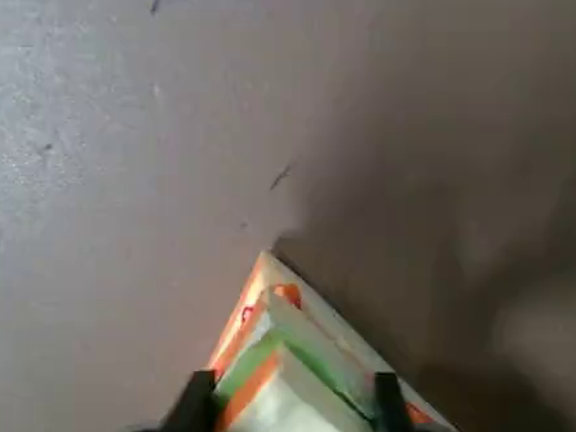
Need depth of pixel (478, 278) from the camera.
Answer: ~15.4 cm
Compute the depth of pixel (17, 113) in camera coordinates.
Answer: ~14.2 cm
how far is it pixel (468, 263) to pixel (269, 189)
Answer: ~6.5 cm
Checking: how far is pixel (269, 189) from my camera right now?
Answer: ~14.5 cm
